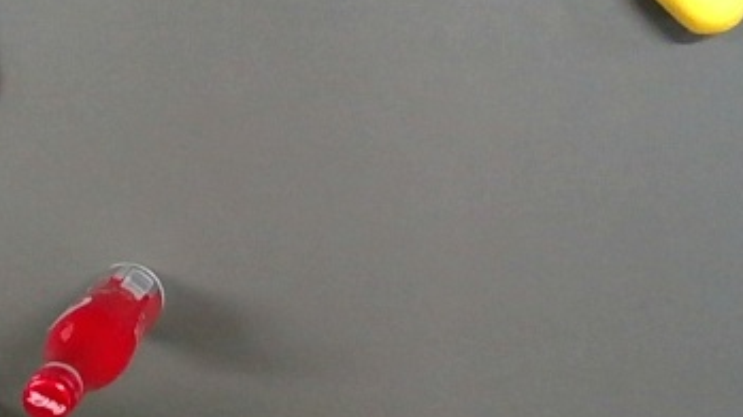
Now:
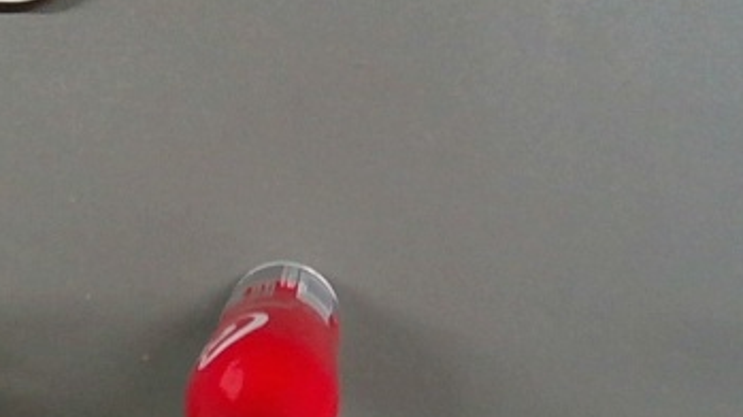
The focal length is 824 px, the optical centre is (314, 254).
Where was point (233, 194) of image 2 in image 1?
[88, 225]
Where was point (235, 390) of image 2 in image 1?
[65, 341]
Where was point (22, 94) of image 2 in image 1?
out of view
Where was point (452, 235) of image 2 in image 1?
[227, 239]
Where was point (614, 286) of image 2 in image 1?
[333, 262]
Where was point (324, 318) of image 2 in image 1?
[138, 296]
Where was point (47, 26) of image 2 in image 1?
out of view
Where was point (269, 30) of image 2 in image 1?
[97, 125]
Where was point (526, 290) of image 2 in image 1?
[278, 269]
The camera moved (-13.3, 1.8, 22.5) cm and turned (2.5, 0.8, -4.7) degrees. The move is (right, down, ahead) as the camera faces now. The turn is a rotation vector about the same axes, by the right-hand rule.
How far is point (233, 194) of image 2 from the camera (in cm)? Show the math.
In image 1: (88, 225)
Lens distortion: small
Corrected for the turn = (88, 225) rotated by (-2.5, -0.8, 4.7) degrees = (78, 242)
Disparity in x = 78 - 233 = -155 px
Pixels from centre = 78 - 314 = -236 px
Depth = (focal length * move right - pixels from centre * move ahead) / disparity = (824 * (-13.3) - (-236) * 22.5) / (-155) = (-10959.2 - (-5310)) / (-155) = -5649.2 / (-155) = 36.4 cm
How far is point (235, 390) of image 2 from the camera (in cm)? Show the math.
In image 1: (65, 341)
Lens distortion: small
Corrected for the turn = (65, 341) rotated by (-2.5, -0.8, 4.7) degrees = (43, 357)
Disparity in x = 43 - 235 = -192 px
Pixels from centre = 43 - 314 = -271 px
Depth = (focal length * move right - pixels from centre * move ahead) / disparity = (824 * (-13.3) - (-271) * 22.5) / (-192) = (-10959.2 - (-6097.5)) / (-192) = -4861.7 / (-192) = 25.3 cm
